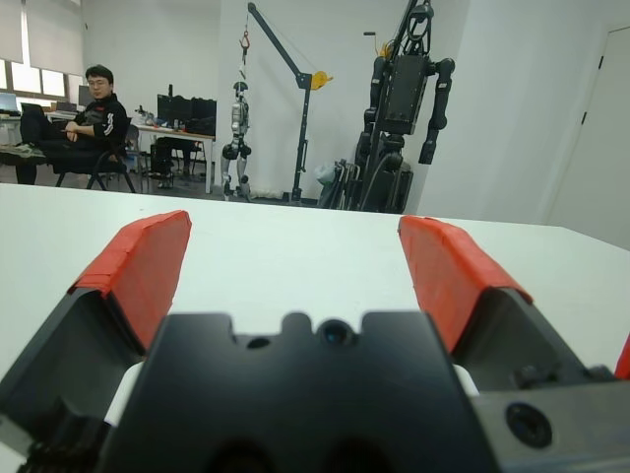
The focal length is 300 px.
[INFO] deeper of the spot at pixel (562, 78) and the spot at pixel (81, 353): spot at pixel (562, 78)
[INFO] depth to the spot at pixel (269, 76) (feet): 9
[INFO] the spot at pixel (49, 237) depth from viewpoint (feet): 1
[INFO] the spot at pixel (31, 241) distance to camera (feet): 1
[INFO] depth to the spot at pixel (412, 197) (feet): 8
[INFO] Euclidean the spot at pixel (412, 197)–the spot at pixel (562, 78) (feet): 4
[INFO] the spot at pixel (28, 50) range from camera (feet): 12
